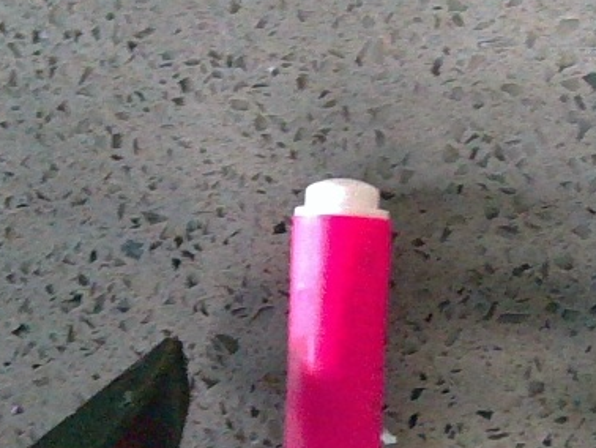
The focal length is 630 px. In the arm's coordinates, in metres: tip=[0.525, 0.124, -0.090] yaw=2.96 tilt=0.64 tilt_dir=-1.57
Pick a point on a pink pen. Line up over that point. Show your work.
Pink pen: at (335, 385)
Where the gripper would land: (409, 357)
Error right in the image ≈ -0.011 m
Error up in the image ≈ -0.003 m
Image right, in the arm's axes = (cos(yaw), sin(yaw)) = (cos(2.96), sin(2.96)) = (-0.984, 0.181)
Image up, in the arm's axes = (-sin(yaw), cos(yaw)) = (-0.181, -0.984)
Move = error right * image right + error up * image up = -0.011 * (-0.984, 0.181) + (-0.003) * (-0.181, -0.984) = (0.011, 0.001) m
New position = tip + move = (0.525, 0.124) + (0.011, 0.001) = (0.536, 0.125) m
Length of the move = sqrt(0.011^2 + 0.001^2) = 0.011 m
Lined up before moving (within 0.02 m)? 0.011 < 0.02, so yes
